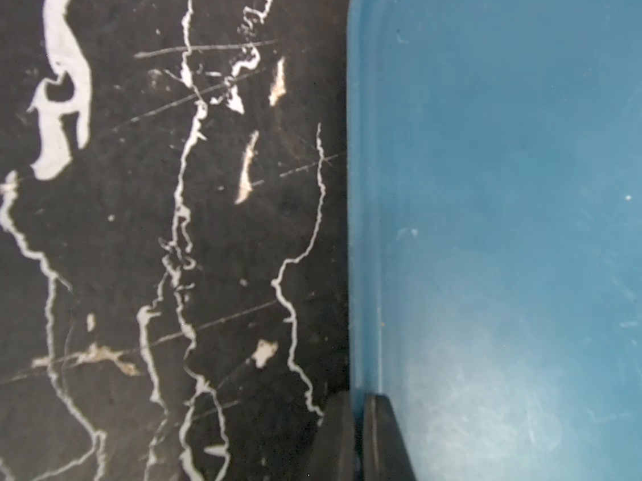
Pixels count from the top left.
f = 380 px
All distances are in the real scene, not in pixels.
point column 510, row 329 to point column 463, row 213 dist:
33 mm
point column 463, row 213 camera range:
104 mm
depth of point column 83, row 453:
103 mm
distance between point column 584, row 180 and point column 635, row 426:
68 mm
